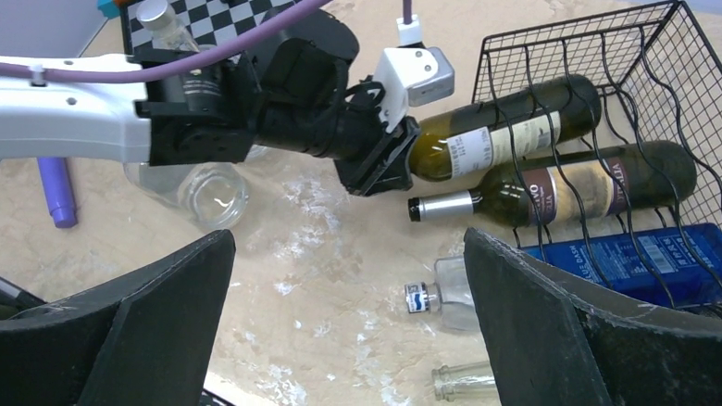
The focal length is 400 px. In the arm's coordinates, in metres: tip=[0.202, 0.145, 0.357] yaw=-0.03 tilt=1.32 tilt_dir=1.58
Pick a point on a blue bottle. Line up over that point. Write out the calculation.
Blue bottle: pixel (692, 285)
Going straight down, the gripper lands at: (401, 358)
Offset right in the picture ≈ 0.273 m
Offset up in the picture ≈ 0.046 m
Picture right, in the arm's axes = (cos(yaw), sin(yaw)) = (cos(-0.03), sin(-0.03)) = (1.000, -0.030)
Picture up, in the arm's axes = (-sin(yaw), cos(yaw)) = (0.030, 1.000)
Move = offset right · picture right + offset up · picture up = 0.273 · (1.000, -0.030) + 0.046 · (0.030, 1.000) = (0.274, 0.038) m
Goal = tip + move = (0.202, 0.145) + (0.274, 0.038) = (0.476, 0.183) m
Length of the move = √(0.274² + 0.038²) = 0.277 m
Already lined up (within 0.02 m)? 0.277 ≥ 0.02, so no
